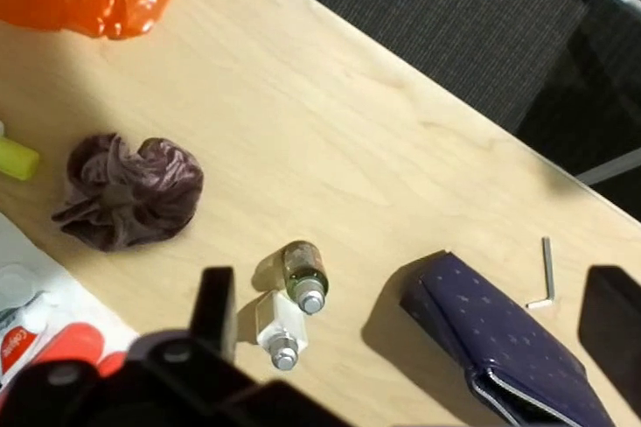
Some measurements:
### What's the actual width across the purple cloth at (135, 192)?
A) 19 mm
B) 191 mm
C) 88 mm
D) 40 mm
C)

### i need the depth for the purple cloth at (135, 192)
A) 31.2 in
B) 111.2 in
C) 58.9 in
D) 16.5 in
D)

